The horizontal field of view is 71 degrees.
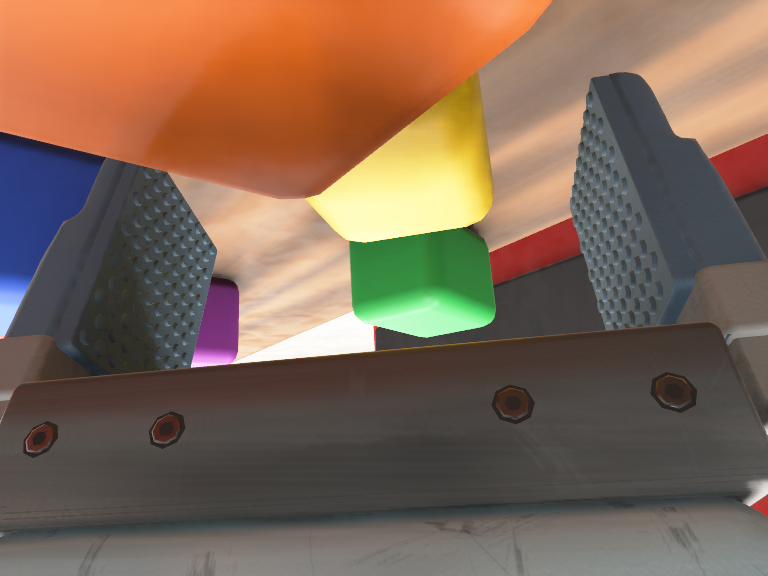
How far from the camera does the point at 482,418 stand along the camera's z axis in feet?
0.204

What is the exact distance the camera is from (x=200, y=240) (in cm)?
14.0

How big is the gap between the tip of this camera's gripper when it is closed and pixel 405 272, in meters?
0.082

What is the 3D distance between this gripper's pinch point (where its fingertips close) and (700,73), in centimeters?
9.9

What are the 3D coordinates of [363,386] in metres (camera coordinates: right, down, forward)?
(-0.003, 0.012, 0.067)

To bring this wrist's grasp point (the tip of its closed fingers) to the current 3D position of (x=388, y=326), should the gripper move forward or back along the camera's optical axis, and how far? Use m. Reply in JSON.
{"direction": "forward", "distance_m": 0.100}

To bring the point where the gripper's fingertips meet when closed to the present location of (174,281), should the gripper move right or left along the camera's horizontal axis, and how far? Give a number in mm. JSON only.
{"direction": "left", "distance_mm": 46}

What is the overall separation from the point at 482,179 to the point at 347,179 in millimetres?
30

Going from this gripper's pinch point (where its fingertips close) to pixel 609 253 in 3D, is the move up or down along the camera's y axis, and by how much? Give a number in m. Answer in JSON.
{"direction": "down", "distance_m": 0.020}

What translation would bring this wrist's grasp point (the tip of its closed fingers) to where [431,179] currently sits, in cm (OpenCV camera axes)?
(1.2, 0.5, -1.9)

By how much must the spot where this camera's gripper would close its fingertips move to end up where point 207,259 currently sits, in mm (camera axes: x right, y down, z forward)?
(-44, 19, 12)

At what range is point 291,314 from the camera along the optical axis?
0.379 metres

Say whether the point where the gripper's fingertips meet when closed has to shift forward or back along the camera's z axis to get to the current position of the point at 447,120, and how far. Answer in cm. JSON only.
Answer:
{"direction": "back", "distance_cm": 3.8}

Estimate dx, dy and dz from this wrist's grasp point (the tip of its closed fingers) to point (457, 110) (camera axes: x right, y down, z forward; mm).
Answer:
(15, -3, -39)

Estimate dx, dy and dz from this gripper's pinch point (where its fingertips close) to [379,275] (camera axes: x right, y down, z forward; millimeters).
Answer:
(1, 22, 86)

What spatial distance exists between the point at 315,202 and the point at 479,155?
0.120 ft

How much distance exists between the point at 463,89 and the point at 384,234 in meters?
0.053

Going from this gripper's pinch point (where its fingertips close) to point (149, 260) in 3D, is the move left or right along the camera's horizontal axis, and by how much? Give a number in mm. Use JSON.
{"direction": "left", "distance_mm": 47}

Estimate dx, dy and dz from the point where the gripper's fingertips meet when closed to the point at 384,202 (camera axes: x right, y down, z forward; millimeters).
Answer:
(3, 8, -11)

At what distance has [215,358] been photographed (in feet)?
0.901
